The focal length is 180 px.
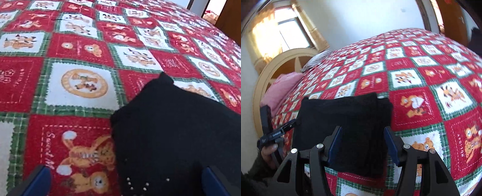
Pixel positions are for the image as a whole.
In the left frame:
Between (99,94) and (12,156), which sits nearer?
(12,156)

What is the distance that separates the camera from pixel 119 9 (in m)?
0.573

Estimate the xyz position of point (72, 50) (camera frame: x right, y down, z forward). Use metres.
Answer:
(-0.069, -0.069, 0.247)

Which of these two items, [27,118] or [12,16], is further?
[12,16]

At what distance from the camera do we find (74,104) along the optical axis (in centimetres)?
16.7

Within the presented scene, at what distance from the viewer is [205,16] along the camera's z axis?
4.107 meters

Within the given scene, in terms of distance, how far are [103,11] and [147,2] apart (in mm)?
579

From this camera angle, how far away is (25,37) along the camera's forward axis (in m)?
0.246

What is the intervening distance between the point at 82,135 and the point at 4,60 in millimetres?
144

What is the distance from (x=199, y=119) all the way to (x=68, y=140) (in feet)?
0.334

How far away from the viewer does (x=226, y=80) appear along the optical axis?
33.8 centimetres

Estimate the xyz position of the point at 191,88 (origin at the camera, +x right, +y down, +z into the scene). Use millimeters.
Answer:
(113, -17, 270)

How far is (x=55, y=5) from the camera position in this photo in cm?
42.8

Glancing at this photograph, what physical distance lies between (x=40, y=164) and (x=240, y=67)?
63.9 cm

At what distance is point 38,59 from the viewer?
206 mm

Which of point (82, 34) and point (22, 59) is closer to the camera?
point (22, 59)

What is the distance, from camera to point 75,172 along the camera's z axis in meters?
0.118
